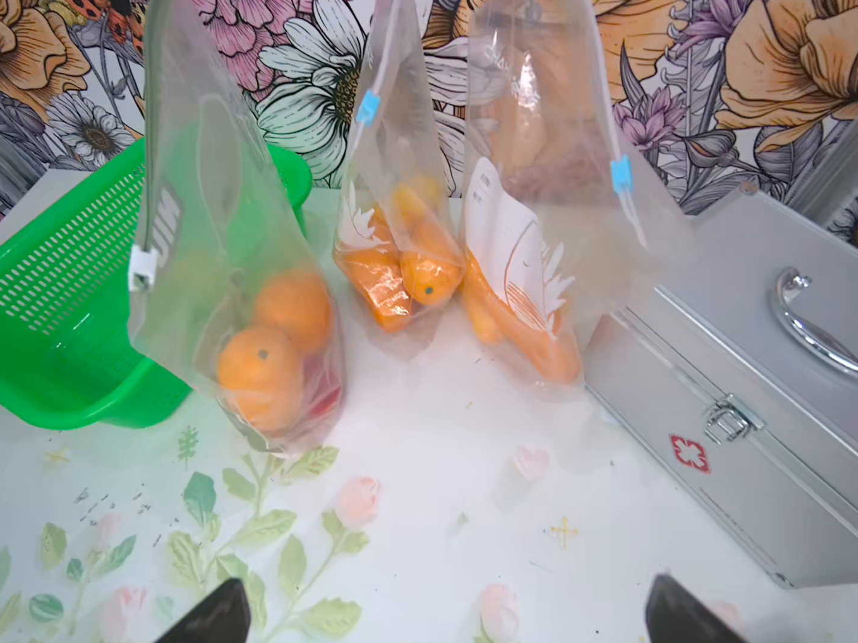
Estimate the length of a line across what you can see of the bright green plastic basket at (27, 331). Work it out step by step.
Physical span ≈ 25.8 cm
Edge pixels: (21, 229), (168, 415)
Apparent span = √((168 − 21)² + (415 − 229)²) = 237 px
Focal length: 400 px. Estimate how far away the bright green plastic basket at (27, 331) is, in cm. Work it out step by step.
Depth = focal length × physical span / apparent span = 400 × 25.8 / 237 = 43.5 cm
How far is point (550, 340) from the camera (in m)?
0.36
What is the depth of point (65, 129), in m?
0.60
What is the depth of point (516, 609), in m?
0.35
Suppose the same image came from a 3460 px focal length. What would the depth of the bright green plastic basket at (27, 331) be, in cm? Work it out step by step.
Depth = focal length × physical span / apparent span = 3460 × 25.8 / 237 = 376.7 cm
